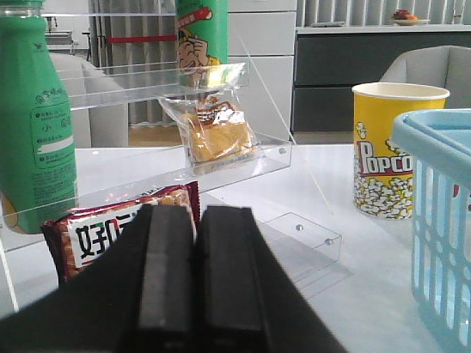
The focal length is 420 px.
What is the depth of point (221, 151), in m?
0.469
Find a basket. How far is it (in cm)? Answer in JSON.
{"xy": [435, 136], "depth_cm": 32.6}
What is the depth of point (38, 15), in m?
0.338
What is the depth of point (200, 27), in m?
0.507
